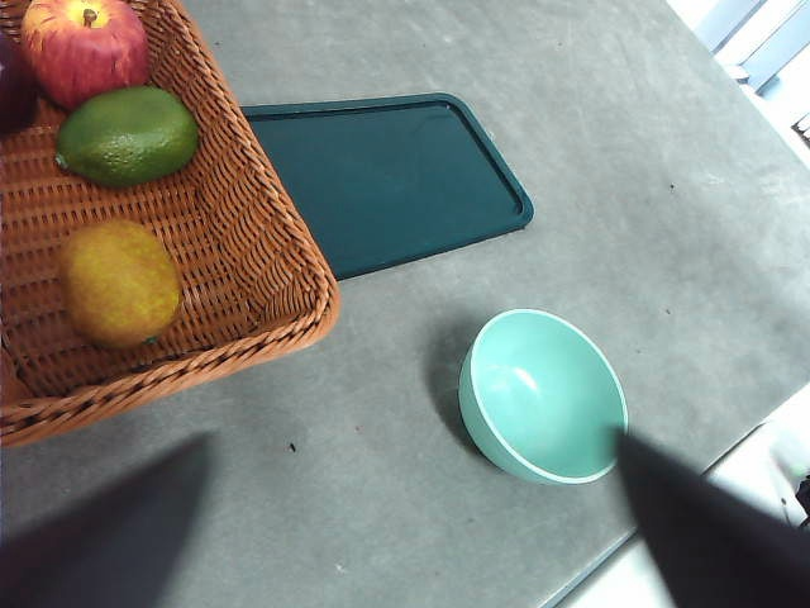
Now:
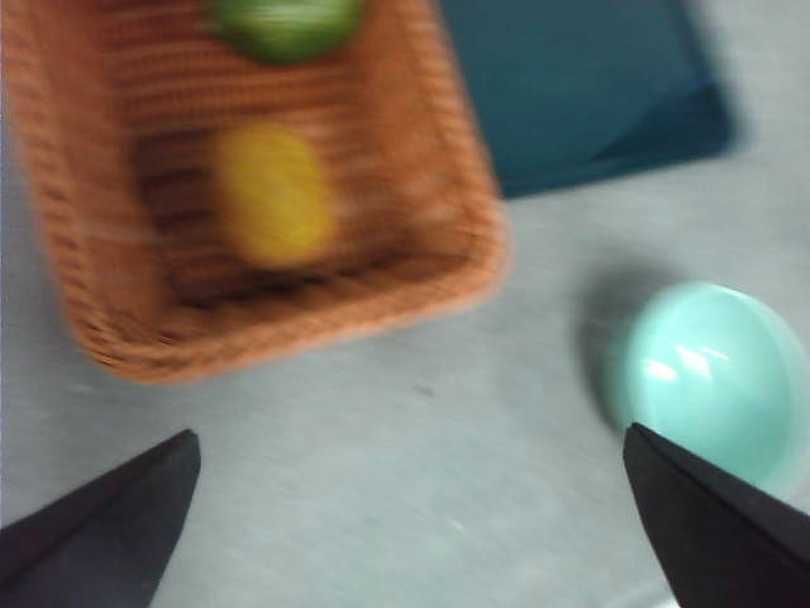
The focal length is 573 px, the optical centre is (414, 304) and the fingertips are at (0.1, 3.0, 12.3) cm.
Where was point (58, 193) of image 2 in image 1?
out of view
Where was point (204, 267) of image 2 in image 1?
[59, 361]
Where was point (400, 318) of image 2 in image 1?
[242, 358]
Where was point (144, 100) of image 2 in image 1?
[2, 227]
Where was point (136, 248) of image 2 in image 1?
out of view
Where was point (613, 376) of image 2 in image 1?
[463, 406]
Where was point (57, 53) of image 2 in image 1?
out of view
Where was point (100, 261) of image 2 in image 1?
out of view
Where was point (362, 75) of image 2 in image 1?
[201, 189]
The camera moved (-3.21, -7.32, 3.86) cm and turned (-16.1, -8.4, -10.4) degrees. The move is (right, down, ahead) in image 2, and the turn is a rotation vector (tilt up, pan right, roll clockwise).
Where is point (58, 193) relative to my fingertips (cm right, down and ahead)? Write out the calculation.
Match in image 1: out of view, so can't triangulate
Depth by eye ~ 22.9 cm
Right of the camera = (x - centre x) * depth / focal length = (58 - 414) * 22.9 / 573 = -14.2 cm
Down from the camera = (y - centre y) * depth / focal length = (193 - 304) * 22.9 / 573 = -4.4 cm
From the fingertips = (right, down, depth) - fingertips = (-14.2, -4.4, 22.9) - (0.1, 3.0, 12.3) = (-14.3, -7.4, 10.6) cm
Between the fingers? no
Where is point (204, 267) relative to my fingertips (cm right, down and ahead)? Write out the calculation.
Match in image 1: (59, 361)
Lens distortion: small
Corrected for the turn = (59, 361) rotated by (16.1, 8.4, 10.4) degrees = (169, 146)
Shift in y = 146 - 267 = -121 px
Pixels from centre = 146 - 304 = -158 px
Depth = (focal length * move down - pixels from centre * move ahead) / shift = (573 * (-7.32) - (-158) * 3.86) / (-121) = (-4194.36 - (-609.88)) / (-121) = -3584.48 / (-121) = 29.6 cm
Right of the camera = (x - centre x) * depth / focal length = (204 - 414) * 29.6 / 573 = -10.8 cm
Down from the camera = (y - centre y) * depth / focal length = (267 - 304) * 29.6 / 573 = -1.9 cm
From the fingertips = (right, down, depth) - fingertips = (-10.8, -1.9, 29.6) - (0.1, 3.0, 12.3) = (-10.9, -4.9, 17.3) cm
Between the fingers? no
